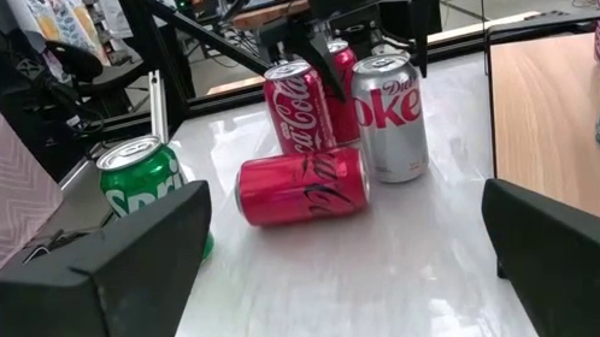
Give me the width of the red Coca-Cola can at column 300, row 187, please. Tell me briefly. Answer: Approximately 62 millimetres.
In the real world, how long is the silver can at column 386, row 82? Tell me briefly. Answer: close to 128 millimetres
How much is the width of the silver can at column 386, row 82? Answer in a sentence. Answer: It measures about 61 millimetres.
